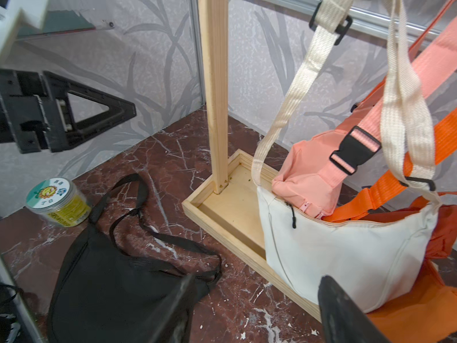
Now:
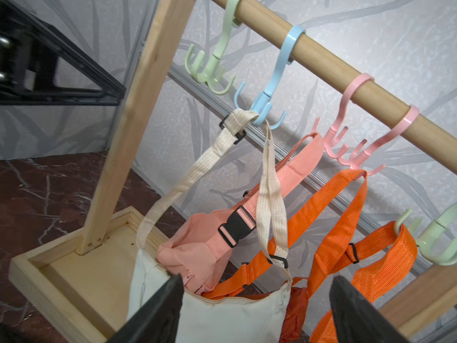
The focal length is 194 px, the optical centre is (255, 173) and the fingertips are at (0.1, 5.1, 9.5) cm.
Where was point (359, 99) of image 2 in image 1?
out of view
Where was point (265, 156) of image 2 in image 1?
[392, 46]
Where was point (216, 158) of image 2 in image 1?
[313, 75]
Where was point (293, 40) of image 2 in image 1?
out of view
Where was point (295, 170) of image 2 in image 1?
[451, 47]
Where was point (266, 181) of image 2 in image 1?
[395, 83]
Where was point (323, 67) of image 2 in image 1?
out of view
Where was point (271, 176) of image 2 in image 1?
[404, 73]
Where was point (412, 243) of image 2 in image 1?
out of view
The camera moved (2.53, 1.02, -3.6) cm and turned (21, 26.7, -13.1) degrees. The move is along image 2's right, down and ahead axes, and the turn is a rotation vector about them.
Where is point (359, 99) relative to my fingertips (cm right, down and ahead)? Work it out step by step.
In image 1: out of view, so can't triangulate
Estimated depth ≈ 23.8 cm
Right of the camera ≈ 12.7 cm
Down from the camera ≈ -8.5 cm
From the fingertips = (right, down, depth) - fingertips = (12.7, -8.5, 23.8) - (0.1, 5.1, 9.5) = (12.6, -13.6, 14.3) cm
Would the fingertips close on that exact spot? no
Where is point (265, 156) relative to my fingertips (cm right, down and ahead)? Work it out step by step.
In image 1: (392, 46)
Lens distortion: small
With the camera's turn undone = (392, 46) rotated by (-21, -26.7, 13.1) degrees = (287, 159)
Disparity in x = 287 - 265 = 22 px
Pixels from centre = 287 - 255 = 32 px
Depth = (focal length · move right - pixels from centre · move ahead) / disparity = (194 · 2.53 - 32 · (-3.6)) / 22 = (490.82 - (-115.2)) / 22 = 606.02 / 22 = 27.5 cm
Right of the camera ≈ 1.4 cm
Down from the camera ≈ -2.1 cm
From the fingertips = (right, down, depth) - fingertips = (1.4, -2.1, 27.5) - (0.1, 5.1, 9.5) = (1.3, -7.2, 18.0) cm
Would the fingertips close on that exact spot? no
